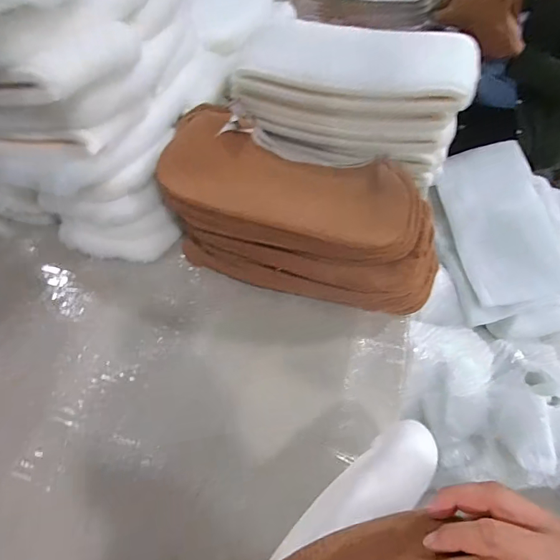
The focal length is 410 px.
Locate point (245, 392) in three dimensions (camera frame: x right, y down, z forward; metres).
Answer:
(-0.058, 0.190, 0.697)

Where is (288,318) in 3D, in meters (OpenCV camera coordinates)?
(0.016, 0.074, 0.782)

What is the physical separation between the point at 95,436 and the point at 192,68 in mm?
688

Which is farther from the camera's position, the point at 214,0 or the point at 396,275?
the point at 214,0

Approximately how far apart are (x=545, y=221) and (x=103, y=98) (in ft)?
3.94

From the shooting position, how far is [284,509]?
603 mm

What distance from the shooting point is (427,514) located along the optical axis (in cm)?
33.0

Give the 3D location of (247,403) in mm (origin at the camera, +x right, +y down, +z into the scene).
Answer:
(-54, 206, 686)

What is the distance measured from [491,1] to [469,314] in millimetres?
872

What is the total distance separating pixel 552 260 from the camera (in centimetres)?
115.3

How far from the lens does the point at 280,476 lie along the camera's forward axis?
2.055ft

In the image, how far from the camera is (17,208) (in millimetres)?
879

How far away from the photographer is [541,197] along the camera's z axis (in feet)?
4.16

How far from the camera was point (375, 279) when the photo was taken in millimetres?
705

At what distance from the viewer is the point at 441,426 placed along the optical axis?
3.520ft

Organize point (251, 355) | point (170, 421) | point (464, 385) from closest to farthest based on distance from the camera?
point (170, 421) < point (251, 355) < point (464, 385)

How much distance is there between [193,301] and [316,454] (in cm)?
36.5

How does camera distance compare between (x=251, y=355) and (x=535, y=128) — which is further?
(x=535, y=128)

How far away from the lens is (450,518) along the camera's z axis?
32.3 centimetres

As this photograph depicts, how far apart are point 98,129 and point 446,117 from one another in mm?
609

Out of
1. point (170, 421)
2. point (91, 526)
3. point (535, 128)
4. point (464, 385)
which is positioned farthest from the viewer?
point (535, 128)

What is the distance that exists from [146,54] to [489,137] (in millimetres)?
1306
